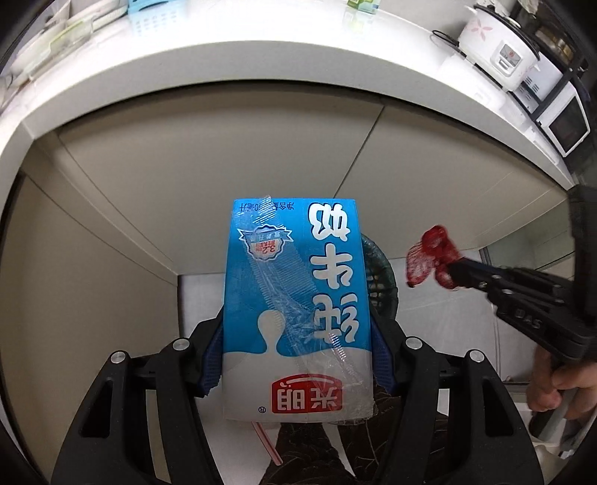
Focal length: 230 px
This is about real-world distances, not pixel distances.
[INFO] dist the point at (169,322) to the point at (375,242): 26.8 inches.
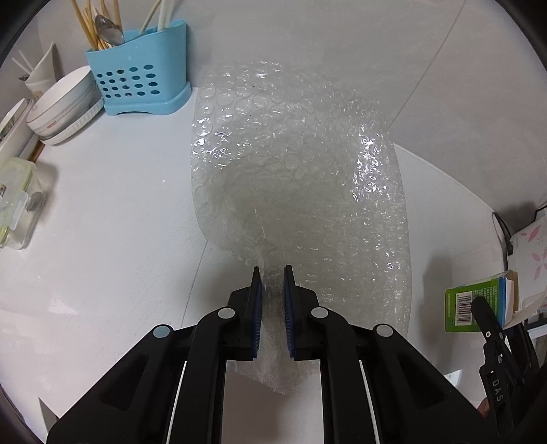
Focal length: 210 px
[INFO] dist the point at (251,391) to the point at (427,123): 16.0 inches.
